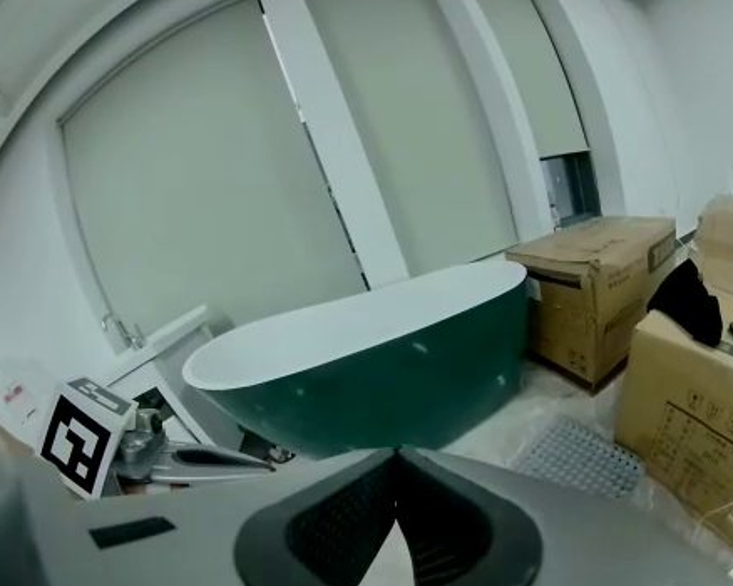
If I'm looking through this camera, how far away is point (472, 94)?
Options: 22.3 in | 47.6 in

47.6 in

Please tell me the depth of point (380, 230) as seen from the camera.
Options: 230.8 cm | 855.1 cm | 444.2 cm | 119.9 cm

119.9 cm

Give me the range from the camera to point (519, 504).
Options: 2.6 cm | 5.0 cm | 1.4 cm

5.0 cm

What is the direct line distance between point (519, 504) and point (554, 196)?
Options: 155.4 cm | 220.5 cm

220.5 cm

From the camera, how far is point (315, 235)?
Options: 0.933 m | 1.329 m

1.329 m

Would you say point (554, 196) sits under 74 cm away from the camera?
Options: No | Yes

No

